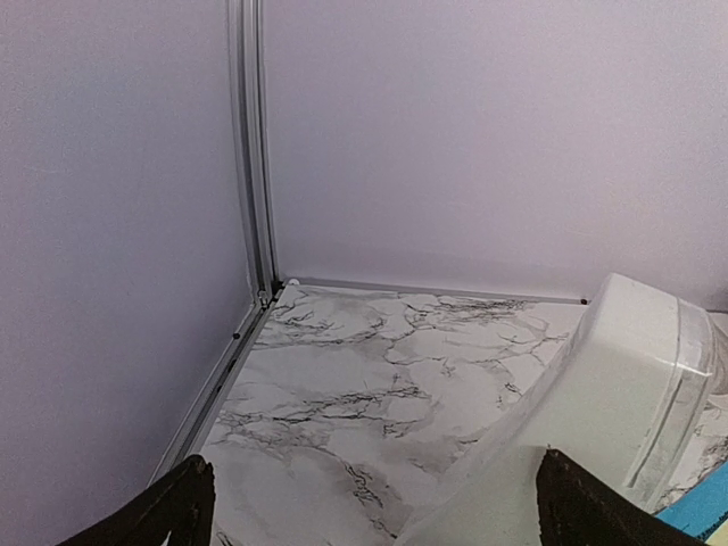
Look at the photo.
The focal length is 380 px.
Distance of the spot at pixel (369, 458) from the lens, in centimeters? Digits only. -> 26
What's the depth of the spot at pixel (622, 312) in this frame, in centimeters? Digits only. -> 9
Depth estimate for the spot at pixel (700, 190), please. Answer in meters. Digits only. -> 0.37
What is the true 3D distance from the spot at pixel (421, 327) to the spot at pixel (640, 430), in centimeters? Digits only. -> 32
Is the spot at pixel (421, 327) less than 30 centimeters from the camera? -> no
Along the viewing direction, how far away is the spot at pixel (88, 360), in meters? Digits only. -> 0.21
